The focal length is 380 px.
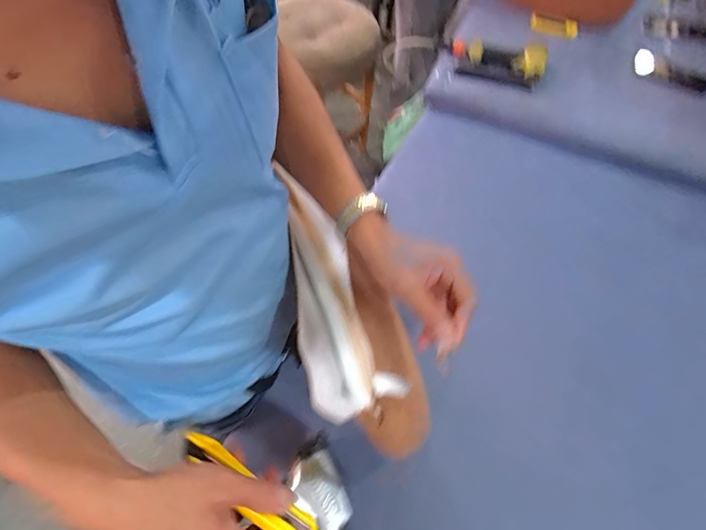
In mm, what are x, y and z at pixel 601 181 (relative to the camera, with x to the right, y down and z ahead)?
(505, -170, 765)

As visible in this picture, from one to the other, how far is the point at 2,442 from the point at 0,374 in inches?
1.89

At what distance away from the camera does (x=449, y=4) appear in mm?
1125

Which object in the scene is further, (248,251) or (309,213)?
(309,213)

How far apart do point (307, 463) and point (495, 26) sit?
3.940 ft

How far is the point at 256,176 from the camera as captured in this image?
0.292 meters

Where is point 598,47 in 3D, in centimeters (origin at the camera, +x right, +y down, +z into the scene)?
(66.0, -58.7, 101.3)

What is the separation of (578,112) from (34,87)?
40.27 inches

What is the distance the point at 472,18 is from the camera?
44.19 inches

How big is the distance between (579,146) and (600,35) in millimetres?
448

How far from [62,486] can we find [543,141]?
926mm

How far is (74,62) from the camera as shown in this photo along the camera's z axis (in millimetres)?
168

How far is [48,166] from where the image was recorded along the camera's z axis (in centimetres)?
15.7

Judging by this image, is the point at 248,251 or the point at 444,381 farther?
the point at 444,381

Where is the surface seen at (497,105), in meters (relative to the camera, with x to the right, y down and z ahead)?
(0.335, -0.370, 0.873)

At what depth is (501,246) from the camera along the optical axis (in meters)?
0.880

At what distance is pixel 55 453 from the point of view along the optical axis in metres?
0.267

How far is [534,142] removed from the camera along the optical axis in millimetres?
816

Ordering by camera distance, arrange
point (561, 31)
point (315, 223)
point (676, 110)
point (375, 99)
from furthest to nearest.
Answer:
point (375, 99) > point (561, 31) > point (676, 110) > point (315, 223)

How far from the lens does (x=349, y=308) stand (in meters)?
0.404

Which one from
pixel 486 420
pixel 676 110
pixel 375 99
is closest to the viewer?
pixel 486 420

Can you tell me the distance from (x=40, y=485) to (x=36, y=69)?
10.53 inches

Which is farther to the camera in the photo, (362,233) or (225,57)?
(362,233)
